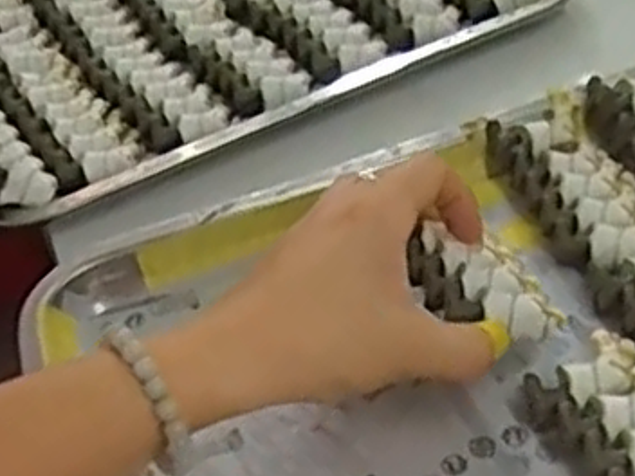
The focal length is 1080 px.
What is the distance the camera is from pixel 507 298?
402mm

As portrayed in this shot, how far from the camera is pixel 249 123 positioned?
55.5 centimetres

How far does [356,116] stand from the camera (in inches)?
22.50

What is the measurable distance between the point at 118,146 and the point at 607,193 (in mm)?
244

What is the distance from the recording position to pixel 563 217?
454mm

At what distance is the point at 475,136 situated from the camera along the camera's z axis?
512 millimetres

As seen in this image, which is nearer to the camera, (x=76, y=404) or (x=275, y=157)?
(x=76, y=404)

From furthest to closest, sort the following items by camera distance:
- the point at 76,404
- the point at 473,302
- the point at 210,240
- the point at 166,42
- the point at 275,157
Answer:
the point at 166,42
the point at 275,157
the point at 210,240
the point at 473,302
the point at 76,404

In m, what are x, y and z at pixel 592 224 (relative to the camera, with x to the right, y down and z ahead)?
(0.114, -0.006, 0.449)

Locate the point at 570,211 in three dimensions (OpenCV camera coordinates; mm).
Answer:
(107, -11, 456)

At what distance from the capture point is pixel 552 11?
588 mm

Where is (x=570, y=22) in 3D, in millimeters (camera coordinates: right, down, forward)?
(137, -116, 588)

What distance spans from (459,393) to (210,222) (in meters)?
0.146

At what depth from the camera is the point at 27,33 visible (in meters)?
0.660

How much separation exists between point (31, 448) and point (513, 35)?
353mm

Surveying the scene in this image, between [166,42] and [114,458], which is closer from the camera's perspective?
[114,458]

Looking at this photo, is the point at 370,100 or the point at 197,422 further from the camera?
the point at 370,100

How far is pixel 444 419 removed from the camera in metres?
0.414

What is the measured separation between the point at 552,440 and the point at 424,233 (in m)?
0.096

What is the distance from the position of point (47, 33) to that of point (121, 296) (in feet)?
0.757

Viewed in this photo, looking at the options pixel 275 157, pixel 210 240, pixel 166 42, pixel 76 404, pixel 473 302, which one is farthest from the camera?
pixel 166 42

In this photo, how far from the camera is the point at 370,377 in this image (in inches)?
14.72

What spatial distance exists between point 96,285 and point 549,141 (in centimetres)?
21.6
